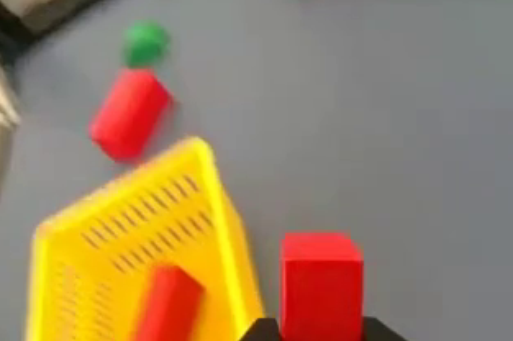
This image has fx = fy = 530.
(1) If this image were a map with north pointing up, which of the green block at (148,40) or the red block at (125,122) would lie further north?
Solution: The green block
(2) A card covers exactly one half of the image, right or left. Which half must it be if the part of the yellow tray at (158,218) is showing?
Solution: Right
(3) Suppose the yellow tray at (158,218) and a cup placed at the exact middle of the image trade positions. Which way does the yellow tray at (158,218) travel, left or right?
Solution: Right
